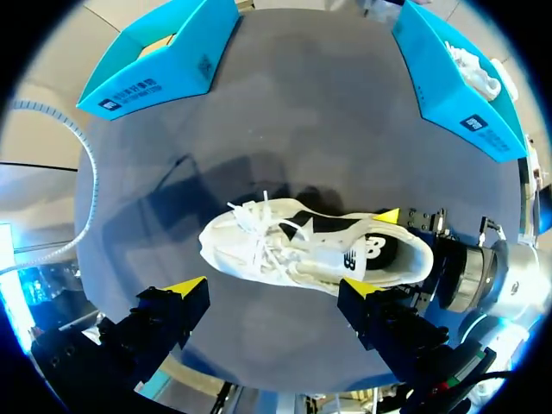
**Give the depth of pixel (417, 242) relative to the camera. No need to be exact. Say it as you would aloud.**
one hundred fifty-one millimetres

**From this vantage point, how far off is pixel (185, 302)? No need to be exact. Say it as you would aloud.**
seventy-five millimetres

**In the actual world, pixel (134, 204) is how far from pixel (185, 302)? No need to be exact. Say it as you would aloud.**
three hundred forty-four millimetres

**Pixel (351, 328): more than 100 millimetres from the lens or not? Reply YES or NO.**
YES

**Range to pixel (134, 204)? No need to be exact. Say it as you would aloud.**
three hundred one millimetres

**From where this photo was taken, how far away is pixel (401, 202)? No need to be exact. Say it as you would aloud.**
two hundred forty-two millimetres

